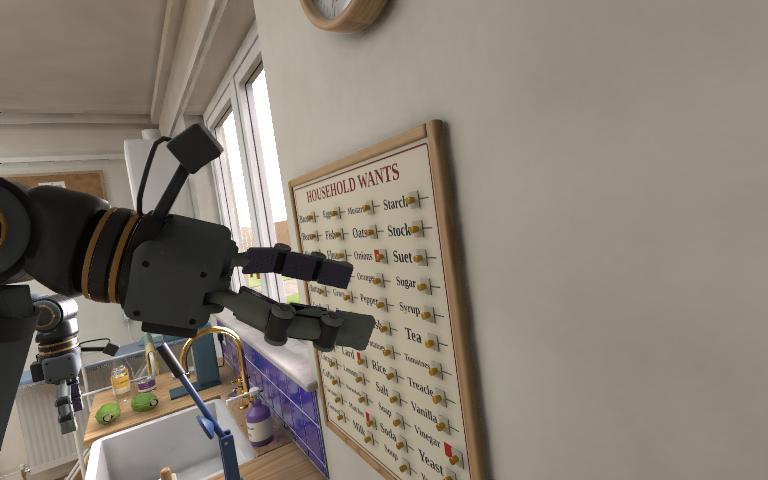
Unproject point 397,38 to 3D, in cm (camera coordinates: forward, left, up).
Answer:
(54.8, -1.8, 27.5)

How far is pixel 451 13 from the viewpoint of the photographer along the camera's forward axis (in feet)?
1.508

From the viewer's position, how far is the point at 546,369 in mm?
424

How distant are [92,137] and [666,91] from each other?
374.7cm

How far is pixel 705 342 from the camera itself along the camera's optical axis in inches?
11.80

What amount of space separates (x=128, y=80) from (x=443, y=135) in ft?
9.111

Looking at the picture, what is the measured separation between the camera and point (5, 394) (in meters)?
0.242

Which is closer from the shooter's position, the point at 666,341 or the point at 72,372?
the point at 666,341

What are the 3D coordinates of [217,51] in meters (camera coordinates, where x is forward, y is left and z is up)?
(1.487, 0.617, 0.698)

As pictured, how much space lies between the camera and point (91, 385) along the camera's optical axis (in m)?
2.942

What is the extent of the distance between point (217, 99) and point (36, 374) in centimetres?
144.2

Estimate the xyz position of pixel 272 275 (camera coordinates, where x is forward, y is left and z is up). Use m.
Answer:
(1.635, 0.454, -0.145)

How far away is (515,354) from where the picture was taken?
457 mm

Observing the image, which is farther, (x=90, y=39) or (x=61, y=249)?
(x=90, y=39)

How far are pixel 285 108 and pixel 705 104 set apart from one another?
2.678ft

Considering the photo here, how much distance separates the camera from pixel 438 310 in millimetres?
543

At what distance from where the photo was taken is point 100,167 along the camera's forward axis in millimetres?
3088

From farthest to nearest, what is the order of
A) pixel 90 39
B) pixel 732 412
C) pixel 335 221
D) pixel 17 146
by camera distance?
pixel 17 146 → pixel 90 39 → pixel 335 221 → pixel 732 412

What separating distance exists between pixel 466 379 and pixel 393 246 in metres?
0.216

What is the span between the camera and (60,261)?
0.233 meters

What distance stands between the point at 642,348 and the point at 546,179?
170 millimetres

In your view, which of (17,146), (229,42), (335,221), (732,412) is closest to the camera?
(732,412)

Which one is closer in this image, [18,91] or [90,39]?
[90,39]
